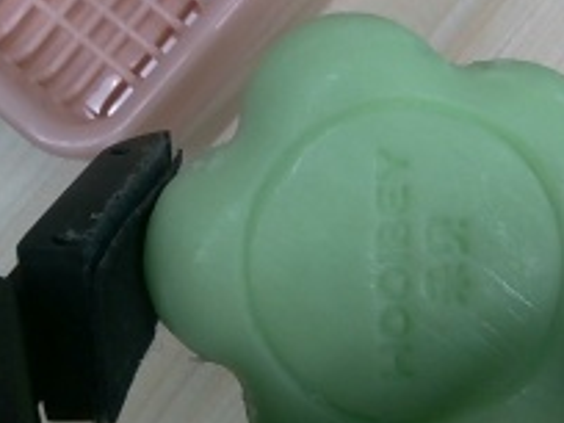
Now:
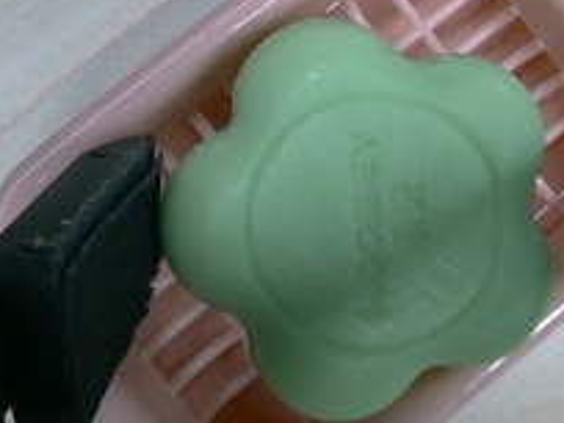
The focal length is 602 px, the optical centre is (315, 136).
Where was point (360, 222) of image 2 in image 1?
moved
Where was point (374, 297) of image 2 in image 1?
moved
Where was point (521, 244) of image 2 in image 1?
moved
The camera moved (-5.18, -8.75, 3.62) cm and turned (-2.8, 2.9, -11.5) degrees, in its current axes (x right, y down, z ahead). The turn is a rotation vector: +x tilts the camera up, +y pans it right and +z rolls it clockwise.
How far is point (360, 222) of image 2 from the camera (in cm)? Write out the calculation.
In image 1: it moved, so can't triangulate
Depth by eye ≈ 8.3 cm
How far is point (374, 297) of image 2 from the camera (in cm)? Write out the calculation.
In image 1: it moved, so can't triangulate
Depth by eye ≈ 9.1 cm
